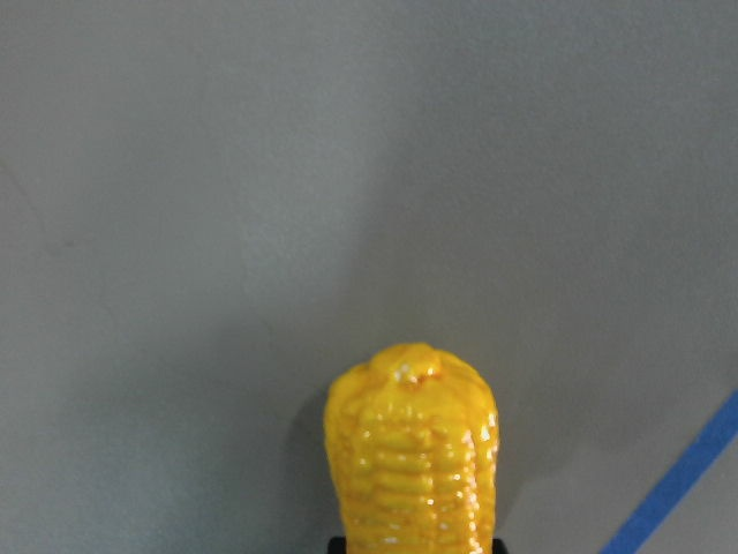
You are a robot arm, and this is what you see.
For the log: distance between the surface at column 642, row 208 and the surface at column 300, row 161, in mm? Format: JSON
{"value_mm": 92}
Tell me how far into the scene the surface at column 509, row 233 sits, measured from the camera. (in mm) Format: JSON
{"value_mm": 143}
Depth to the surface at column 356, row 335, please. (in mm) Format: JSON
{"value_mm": 149}
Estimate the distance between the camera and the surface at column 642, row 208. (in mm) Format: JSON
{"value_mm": 142}
